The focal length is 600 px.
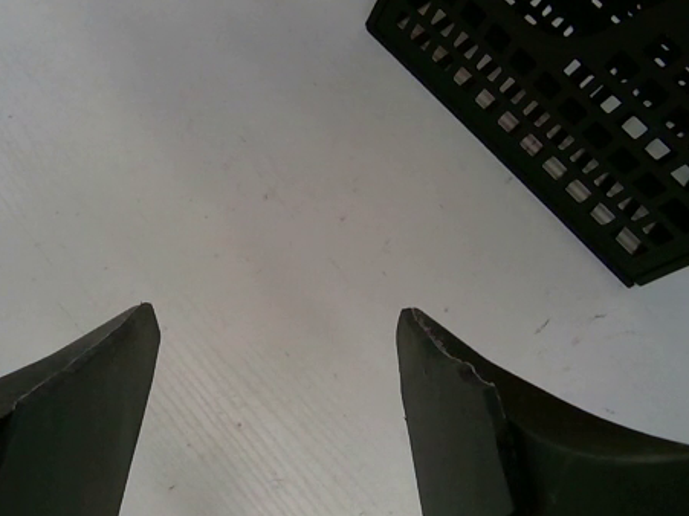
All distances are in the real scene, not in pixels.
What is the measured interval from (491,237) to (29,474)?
34.3 cm

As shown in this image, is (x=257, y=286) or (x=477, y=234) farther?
(x=477, y=234)

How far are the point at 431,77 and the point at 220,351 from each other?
0.24m

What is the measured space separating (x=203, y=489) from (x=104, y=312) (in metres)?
0.10

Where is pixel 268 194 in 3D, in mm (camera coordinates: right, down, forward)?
(-45, -37, 352)

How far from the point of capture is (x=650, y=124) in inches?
13.01

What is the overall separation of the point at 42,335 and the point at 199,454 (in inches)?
3.84

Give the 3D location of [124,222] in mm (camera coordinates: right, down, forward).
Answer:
(-120, -20, 318)

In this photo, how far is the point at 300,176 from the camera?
0.36 meters

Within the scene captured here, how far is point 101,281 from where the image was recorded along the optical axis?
30.3 cm

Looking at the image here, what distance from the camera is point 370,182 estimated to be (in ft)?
1.24

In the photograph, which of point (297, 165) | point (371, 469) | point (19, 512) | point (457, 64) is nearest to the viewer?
point (19, 512)

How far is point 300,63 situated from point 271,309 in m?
0.17

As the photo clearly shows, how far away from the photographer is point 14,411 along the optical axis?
7.8 centimetres

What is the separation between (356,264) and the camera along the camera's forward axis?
0.35 metres

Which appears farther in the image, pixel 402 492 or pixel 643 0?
pixel 643 0

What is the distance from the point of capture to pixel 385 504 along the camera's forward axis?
308 millimetres

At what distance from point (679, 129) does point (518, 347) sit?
0.485ft

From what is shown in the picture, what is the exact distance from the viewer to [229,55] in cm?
37.9

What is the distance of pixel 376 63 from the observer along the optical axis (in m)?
0.41

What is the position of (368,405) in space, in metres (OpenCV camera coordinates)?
(0.013, 0.079, 0.324)

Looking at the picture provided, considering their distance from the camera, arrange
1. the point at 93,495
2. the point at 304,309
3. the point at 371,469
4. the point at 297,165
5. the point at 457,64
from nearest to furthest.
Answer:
the point at 93,495, the point at 371,469, the point at 304,309, the point at 297,165, the point at 457,64

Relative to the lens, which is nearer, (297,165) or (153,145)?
(153,145)
